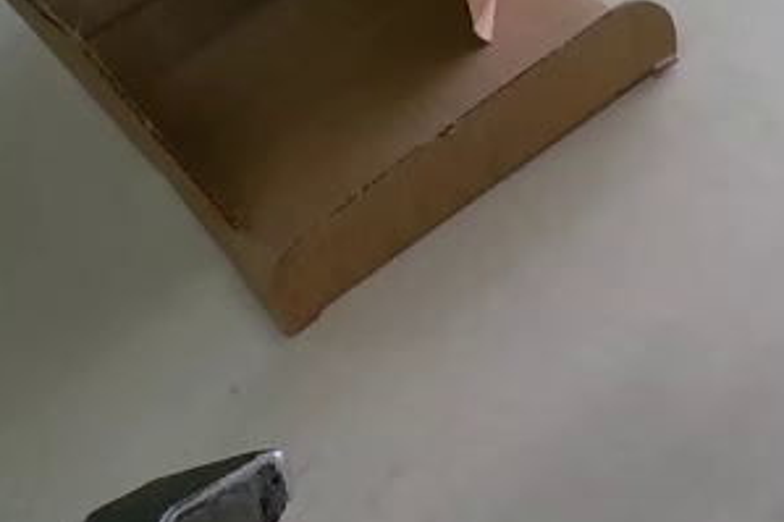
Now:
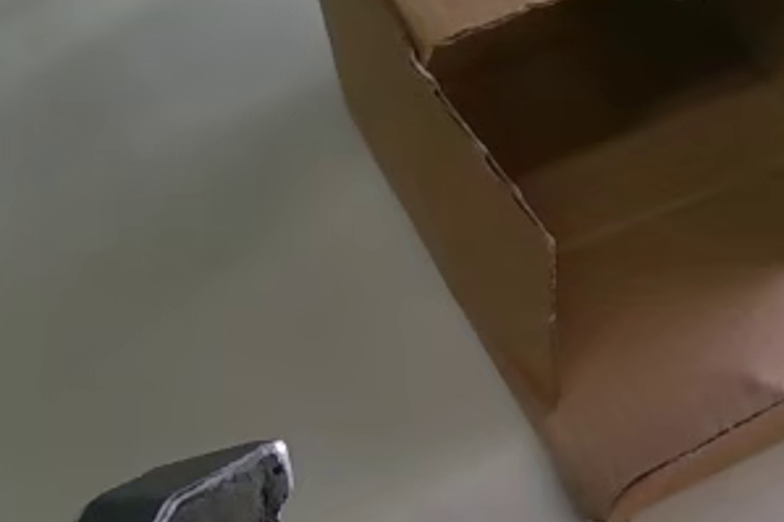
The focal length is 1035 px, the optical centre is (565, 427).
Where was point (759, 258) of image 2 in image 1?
[429, 55]
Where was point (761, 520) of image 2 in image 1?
[443, 284]
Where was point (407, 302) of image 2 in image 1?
[111, 186]
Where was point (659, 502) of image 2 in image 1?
[348, 293]
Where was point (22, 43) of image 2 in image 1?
out of view
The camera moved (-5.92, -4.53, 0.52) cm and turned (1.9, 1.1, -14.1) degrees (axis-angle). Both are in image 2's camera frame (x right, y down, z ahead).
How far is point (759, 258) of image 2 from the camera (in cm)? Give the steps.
Match in image 1: (429, 55)
Lens distortion: small
Corrected for the turn = (429, 55) rotated by (-1.9, -1.1, 14.1) degrees = (500, 68)
Parallax in x = 500 - 759 = -259 px
Pixels from centre = 500 - 565 = -65 px
Depth = (focal length * move right - pixels from centre * move ahead) / parallax = (1035 * (-5.92) - (-65) * 0.52) / (-259) = (-6127.2 - (-33.8)) / (-259) = -6093.4 / (-259) = 23.5 cm
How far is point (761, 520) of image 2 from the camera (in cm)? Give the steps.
Match in image 1: (443, 284)
Lens distortion: small
Corrected for the turn = (443, 284) rotated by (-1.9, -1.1, 14.1) degrees = (458, 290)
Parallax in x = 458 - 761 = -303 px
Pixels from centre = 458 - 565 = -107 px
Depth = (focal length * move right - pixels from centre * move ahead) / parallax = (1035 * (-5.92) - (-107) * 0.52) / (-303) = (-6127.2 - (-55.64)) / (-303) = -6071.56 / (-303) = 20.0 cm
